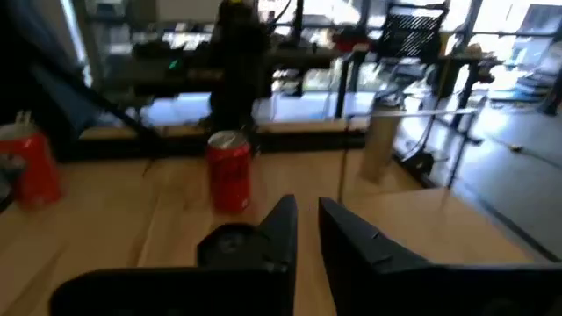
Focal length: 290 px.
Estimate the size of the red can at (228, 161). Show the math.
Actual span ≈ 13.0 cm
Endpoints: (228, 131), (228, 211)
Span in pixels = 211 − 131 = 80 px
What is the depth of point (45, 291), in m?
0.33
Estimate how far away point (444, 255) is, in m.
0.35
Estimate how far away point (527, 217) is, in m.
1.86
